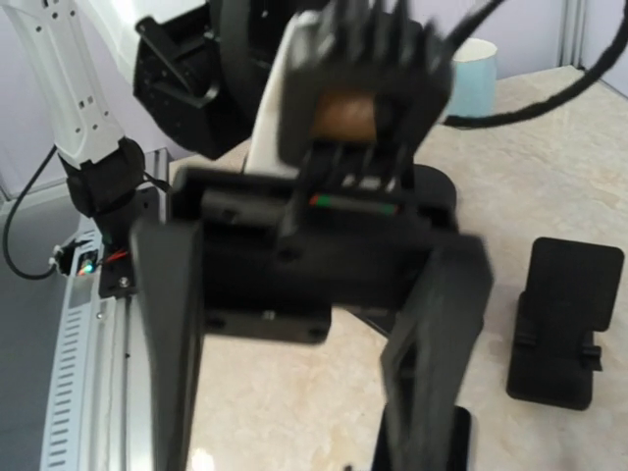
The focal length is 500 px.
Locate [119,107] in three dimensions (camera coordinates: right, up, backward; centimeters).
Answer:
(-29.0, 19.6, -72.3)

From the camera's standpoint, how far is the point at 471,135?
0.673 meters

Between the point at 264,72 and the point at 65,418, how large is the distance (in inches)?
15.49

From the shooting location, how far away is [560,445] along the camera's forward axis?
34.3 cm

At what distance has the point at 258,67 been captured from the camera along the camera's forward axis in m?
0.201

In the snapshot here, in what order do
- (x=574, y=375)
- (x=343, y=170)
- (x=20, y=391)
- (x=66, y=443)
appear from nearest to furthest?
(x=343, y=170), (x=574, y=375), (x=66, y=443), (x=20, y=391)

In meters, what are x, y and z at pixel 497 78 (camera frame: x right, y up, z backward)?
(0.343, 0.285, -0.856)

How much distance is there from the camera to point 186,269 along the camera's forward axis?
14.0cm

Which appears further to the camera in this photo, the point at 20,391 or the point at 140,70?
the point at 20,391

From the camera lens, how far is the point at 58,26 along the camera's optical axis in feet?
1.279

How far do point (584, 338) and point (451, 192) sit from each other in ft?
0.833

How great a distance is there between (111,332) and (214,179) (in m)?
0.402

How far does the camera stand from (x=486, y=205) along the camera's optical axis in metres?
0.561

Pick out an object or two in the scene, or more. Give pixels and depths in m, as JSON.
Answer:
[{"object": "black phone stand", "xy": [561, 334], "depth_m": 0.357}]

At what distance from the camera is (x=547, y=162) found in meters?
0.603

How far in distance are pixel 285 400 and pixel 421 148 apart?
402 mm

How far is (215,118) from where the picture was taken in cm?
24.7

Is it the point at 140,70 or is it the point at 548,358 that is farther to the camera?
the point at 548,358
